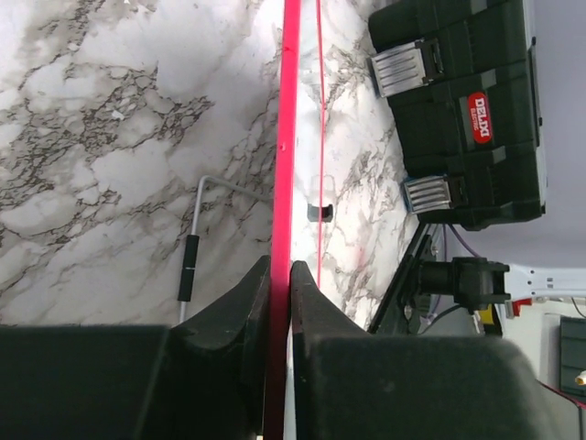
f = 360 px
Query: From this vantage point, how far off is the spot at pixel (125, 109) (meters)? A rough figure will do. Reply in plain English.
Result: The z-distance from the camera to the spot at pixel (125, 109) is 0.26 m.
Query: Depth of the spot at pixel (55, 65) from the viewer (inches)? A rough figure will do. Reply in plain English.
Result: Along the camera's viewing axis, the spot at pixel (55, 65) is 9 in out.
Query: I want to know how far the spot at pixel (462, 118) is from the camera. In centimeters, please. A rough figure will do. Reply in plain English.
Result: The distance between the lens and the spot at pixel (462, 118) is 55 cm.
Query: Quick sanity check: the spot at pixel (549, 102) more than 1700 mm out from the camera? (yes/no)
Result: no
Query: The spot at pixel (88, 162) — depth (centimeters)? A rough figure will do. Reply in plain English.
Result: The camera is separated from the spot at pixel (88, 162) by 23 cm.
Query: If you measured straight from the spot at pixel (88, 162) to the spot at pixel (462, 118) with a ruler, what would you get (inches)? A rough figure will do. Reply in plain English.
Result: The Euclidean distance from the spot at pixel (88, 162) to the spot at pixel (462, 118) measures 21 in.
